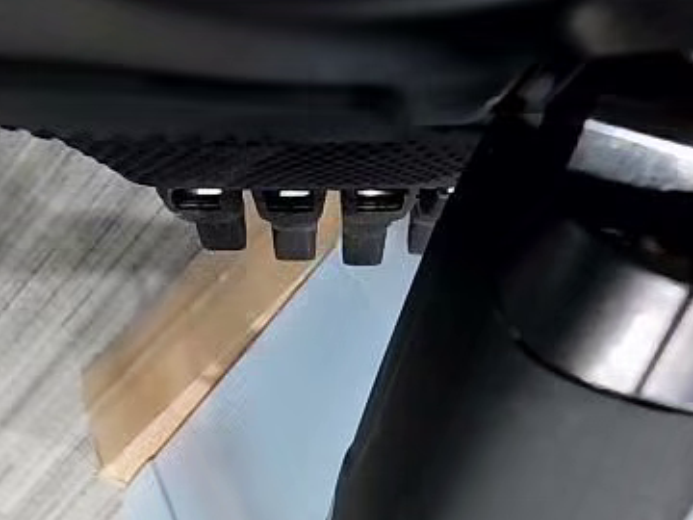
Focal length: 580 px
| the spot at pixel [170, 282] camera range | 27.6 inches |
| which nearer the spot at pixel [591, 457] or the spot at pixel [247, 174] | the spot at pixel [591, 457] |
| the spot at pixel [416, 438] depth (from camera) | 2.8 inches |
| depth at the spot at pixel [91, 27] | 2.1 inches |
